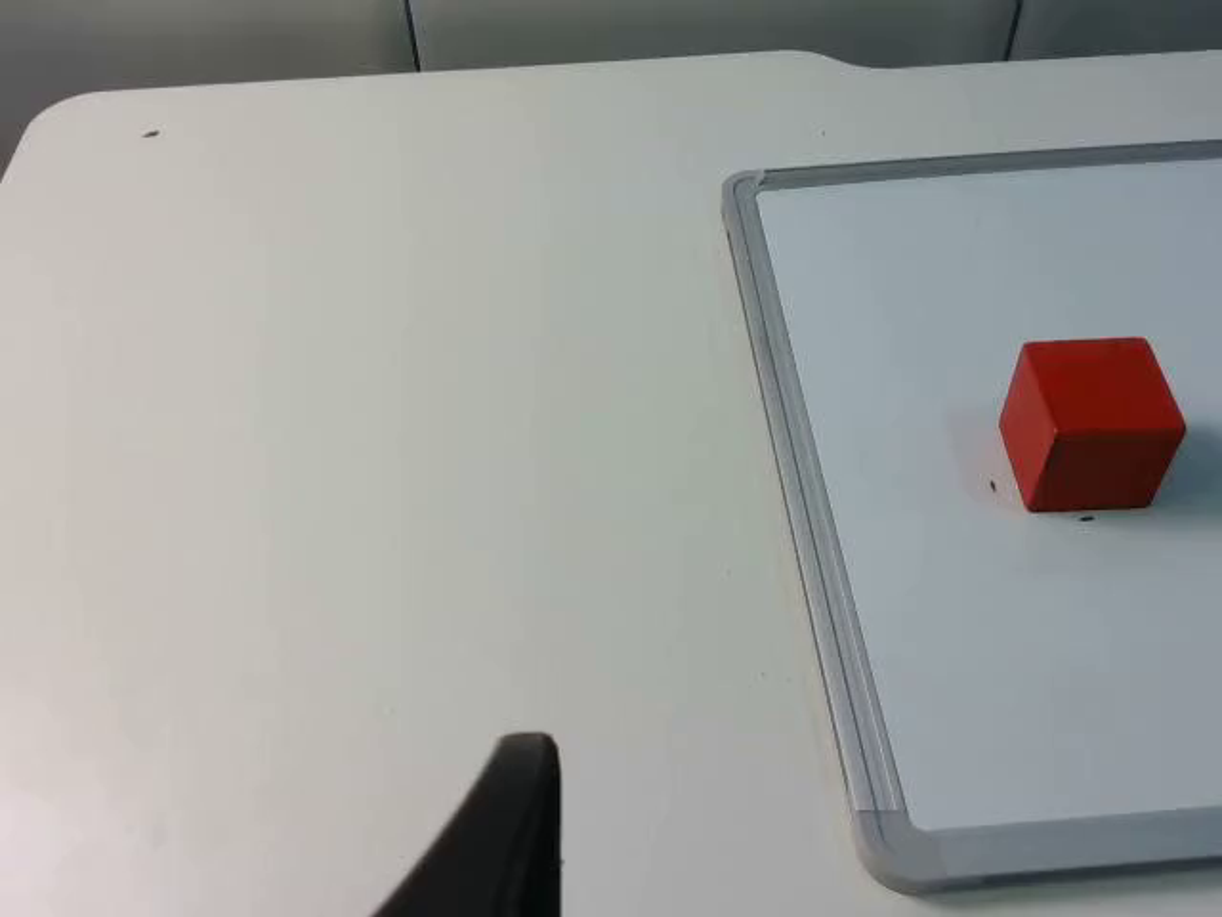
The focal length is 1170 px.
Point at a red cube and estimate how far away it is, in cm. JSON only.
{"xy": [1093, 421], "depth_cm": 44.1}
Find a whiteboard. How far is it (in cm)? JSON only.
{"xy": [1041, 648], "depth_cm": 44.0}
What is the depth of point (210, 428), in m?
0.53
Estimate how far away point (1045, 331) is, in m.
0.55
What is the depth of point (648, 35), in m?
0.78
